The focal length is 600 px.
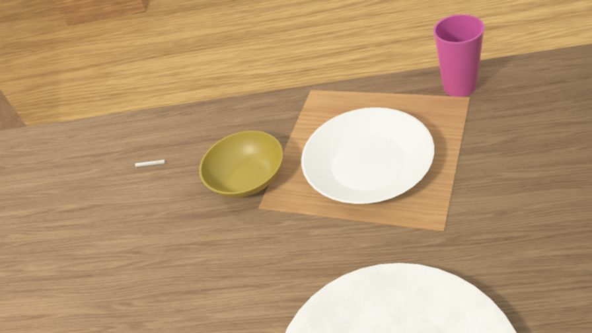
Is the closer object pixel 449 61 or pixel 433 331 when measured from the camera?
pixel 433 331

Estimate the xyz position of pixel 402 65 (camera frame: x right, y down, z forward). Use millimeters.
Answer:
(352, -334, 1981)

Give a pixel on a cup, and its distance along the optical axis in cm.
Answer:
[459,55], 83.5 cm

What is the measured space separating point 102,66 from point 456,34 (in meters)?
1.803

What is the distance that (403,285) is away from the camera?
2.252 ft

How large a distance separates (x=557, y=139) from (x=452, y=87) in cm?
16.5

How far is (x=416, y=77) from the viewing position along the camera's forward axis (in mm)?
953

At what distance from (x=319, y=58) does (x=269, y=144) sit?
4.185ft

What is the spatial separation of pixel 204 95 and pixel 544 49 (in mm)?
1126

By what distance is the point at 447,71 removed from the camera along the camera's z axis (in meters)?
0.868

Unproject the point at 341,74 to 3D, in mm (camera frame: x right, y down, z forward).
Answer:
(152, -309, 2016)

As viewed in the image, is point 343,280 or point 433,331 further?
point 343,280

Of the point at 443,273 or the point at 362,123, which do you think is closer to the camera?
the point at 443,273

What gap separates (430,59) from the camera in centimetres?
196.9

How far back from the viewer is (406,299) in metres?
0.680

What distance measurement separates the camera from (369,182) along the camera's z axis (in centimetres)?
81.7

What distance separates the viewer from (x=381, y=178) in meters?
0.816

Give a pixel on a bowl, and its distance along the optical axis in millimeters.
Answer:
(241, 164), 894 millimeters

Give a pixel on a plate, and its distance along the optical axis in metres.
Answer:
(367,155), 0.851 metres

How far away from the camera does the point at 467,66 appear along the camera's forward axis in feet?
2.794
